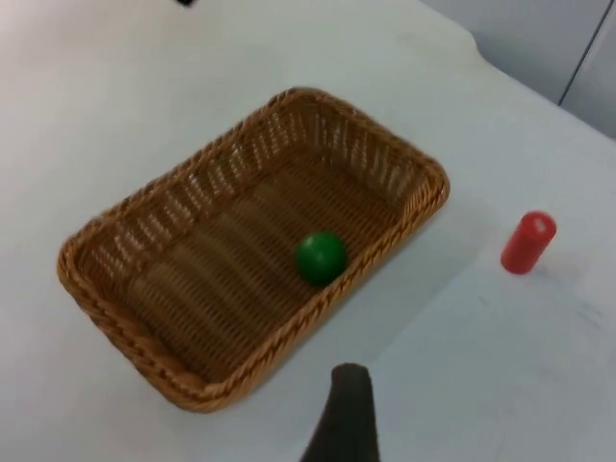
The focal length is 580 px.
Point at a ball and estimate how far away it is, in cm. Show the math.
Location: (321, 252)
Opposite edges: (302, 276), (339, 239)
Size in the image = sqrt((339 - 302)^2 + (276 - 239)^2) = 52 px
Physical size: about 4.4 cm
Depth = focal length * physical size / size in the image = 580 * 4.4 / 52 = 49.1 cm
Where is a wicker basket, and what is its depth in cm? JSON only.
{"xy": [183, 273], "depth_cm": 51.9}
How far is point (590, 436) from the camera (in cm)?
46.0
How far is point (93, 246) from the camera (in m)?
0.478
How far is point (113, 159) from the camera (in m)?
0.595
